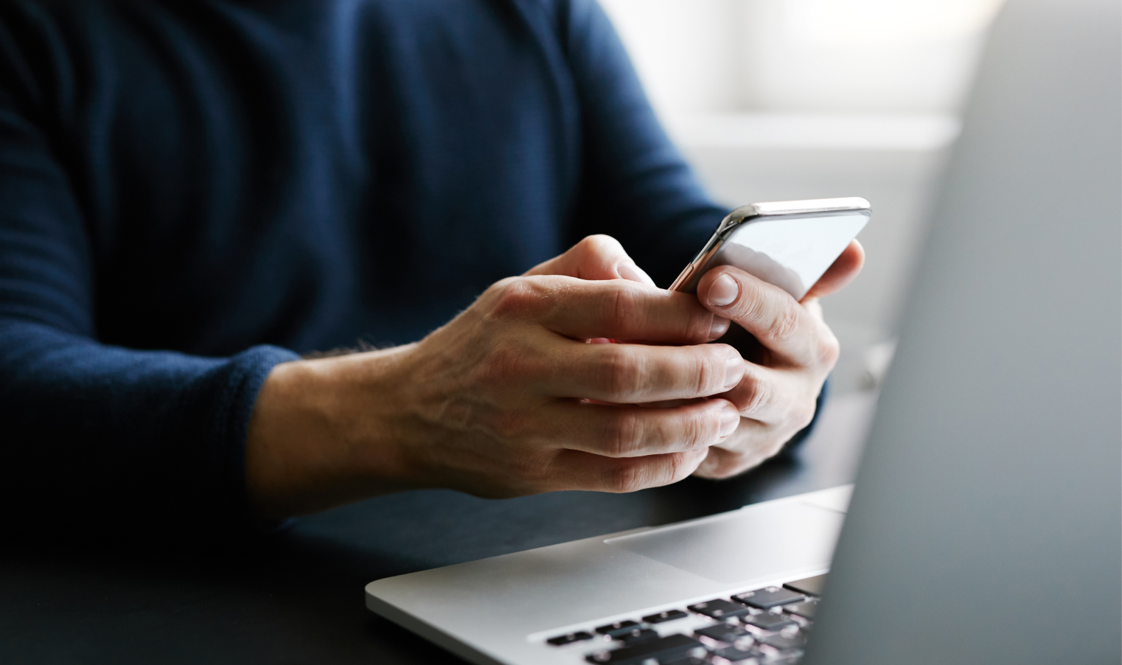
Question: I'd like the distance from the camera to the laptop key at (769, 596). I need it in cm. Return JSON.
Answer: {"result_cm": 41.9}

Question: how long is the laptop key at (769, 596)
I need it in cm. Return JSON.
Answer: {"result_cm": 2.4}

